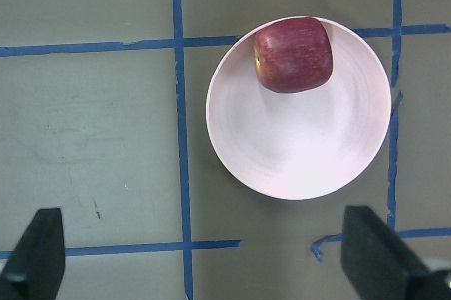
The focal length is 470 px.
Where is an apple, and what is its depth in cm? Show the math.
Position in the image: (292, 48)
Edges: (255, 58), (331, 52)
Size in pixels = sqrt((331 - 255)^2 + (58 - 52)^2) = 76 px
Actual size ≈ 7.0 cm
Distance = focal length * actual size / size in pixels = 470 * 7.0 / 76 = 43.3 cm
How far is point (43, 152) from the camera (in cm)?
52.9
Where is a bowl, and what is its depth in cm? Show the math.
Position in the image: (298, 146)
Edges: (206, 108), (390, 108)
Size in pixels = 390 - 206 = 184 px
Actual size ≈ 19.7 cm
Distance = focal length * actual size / size in pixels = 470 * 19.7 / 184 = 50.3 cm
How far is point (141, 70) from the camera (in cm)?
51.5
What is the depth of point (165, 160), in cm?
53.1
